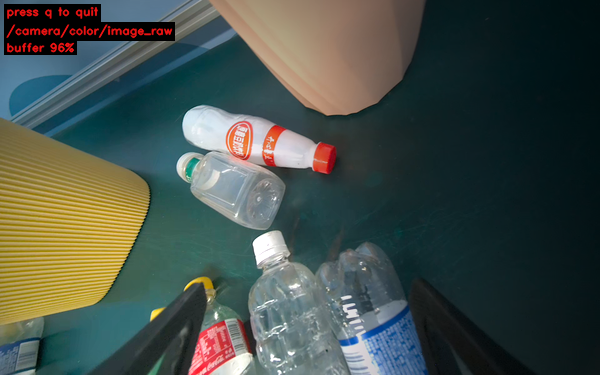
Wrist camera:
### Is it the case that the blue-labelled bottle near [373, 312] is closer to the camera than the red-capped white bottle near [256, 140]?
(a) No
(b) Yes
b

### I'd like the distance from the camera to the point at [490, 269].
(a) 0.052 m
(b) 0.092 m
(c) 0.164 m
c

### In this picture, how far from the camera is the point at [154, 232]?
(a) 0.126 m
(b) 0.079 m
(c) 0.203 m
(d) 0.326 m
d

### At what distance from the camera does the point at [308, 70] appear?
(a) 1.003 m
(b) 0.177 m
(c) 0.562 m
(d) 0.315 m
b

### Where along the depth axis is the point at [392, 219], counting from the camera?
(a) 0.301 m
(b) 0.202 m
b

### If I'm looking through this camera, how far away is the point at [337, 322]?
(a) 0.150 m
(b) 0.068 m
a

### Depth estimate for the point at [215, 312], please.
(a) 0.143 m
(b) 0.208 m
b

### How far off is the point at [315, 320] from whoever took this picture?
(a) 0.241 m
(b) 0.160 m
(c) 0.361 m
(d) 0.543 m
b

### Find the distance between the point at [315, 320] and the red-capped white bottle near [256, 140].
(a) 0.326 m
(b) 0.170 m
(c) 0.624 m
b

